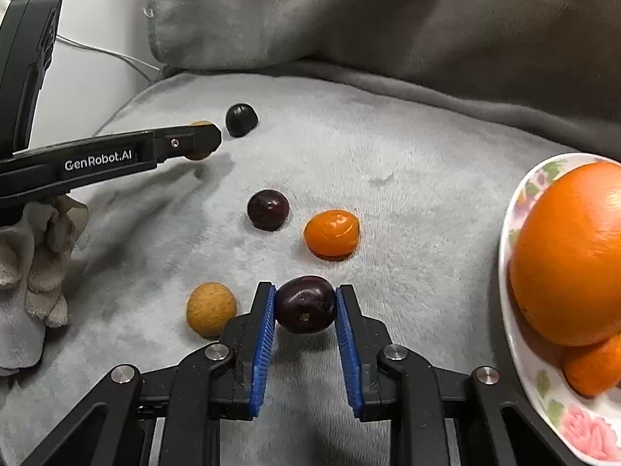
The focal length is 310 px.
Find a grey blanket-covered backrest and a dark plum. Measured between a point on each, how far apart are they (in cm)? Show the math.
Grey blanket-covered backrest: at (415, 6), depth ≈ 18.6 cm
Dark plum: at (305, 300), depth ≈ 11.9 cm
Gap across the image ≈ 21.0 cm
Depth gap = 18.6 − 11.9 = 6.7 cm
Distance = √(gap across the image² + depth gap²) = √(21.0² + 6.7²) = 22.0 cm
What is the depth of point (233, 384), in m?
0.069
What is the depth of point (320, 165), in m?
0.205
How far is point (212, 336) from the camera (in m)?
0.144
